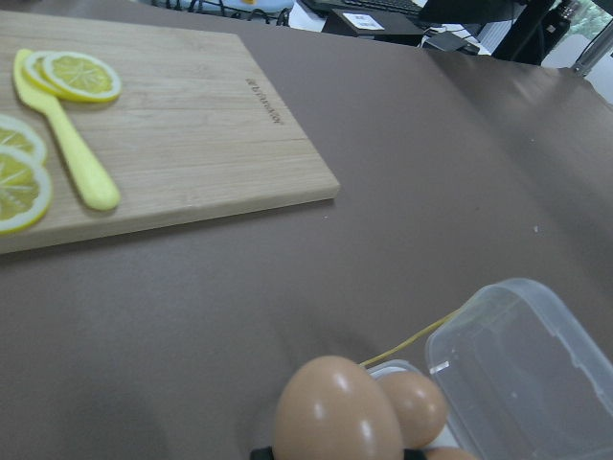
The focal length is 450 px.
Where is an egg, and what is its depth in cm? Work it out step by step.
Location: (335, 414)
Opposite edges: (277, 408), (392, 408)
Apparent size = 392 - 277 = 115 px
Real size ≈ 3.9 cm
Depth = focal length · real size / apparent size = 450 · 3.9 / 115 = 15.3 cm
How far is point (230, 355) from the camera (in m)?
0.281
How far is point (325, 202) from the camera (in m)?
0.412
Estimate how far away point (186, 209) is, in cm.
32.0
